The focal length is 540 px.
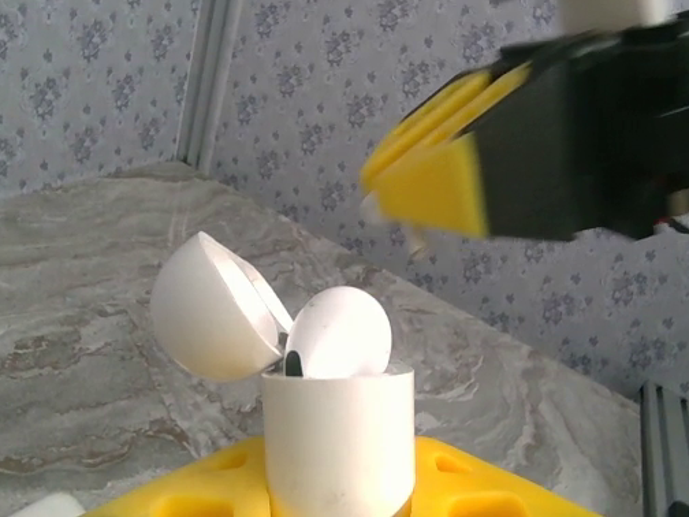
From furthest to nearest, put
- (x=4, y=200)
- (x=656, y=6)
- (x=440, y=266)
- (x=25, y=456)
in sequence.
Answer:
(x=440, y=266) > (x=4, y=200) > (x=25, y=456) > (x=656, y=6)

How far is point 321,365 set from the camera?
71mm

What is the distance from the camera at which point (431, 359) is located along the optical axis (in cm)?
57.1

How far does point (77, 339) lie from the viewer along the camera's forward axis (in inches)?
17.18

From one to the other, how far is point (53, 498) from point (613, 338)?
63.7 cm

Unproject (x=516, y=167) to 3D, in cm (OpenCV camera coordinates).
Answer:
(5.5, -2.9, 17.5)

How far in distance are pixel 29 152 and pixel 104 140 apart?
0.363ft

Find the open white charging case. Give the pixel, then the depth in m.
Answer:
(339, 421), 0.065 m

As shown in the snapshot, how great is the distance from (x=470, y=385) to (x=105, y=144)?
1.825 ft

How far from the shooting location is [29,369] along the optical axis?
1.295 feet

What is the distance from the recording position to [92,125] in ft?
2.226

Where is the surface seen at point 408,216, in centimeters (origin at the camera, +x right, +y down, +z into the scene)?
(2.2, -1.5, 19.2)

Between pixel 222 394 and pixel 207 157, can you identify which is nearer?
pixel 222 394

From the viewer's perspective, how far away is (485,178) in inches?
6.87

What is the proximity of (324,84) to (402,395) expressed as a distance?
0.726m

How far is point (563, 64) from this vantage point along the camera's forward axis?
0.168 m

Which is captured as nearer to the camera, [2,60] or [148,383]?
[148,383]

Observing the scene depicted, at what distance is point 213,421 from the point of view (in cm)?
40.9
